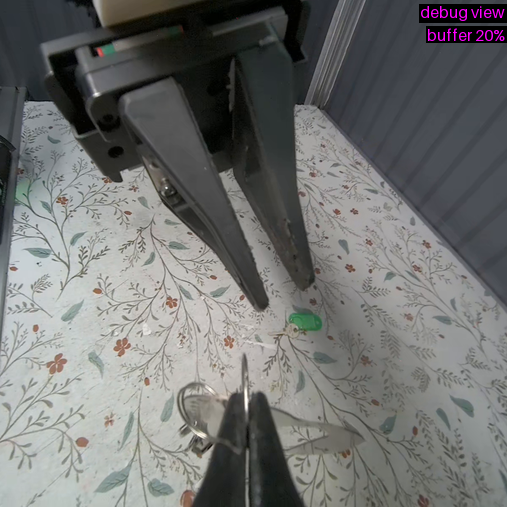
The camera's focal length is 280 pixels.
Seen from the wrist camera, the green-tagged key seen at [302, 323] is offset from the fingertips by 0.07 m right.
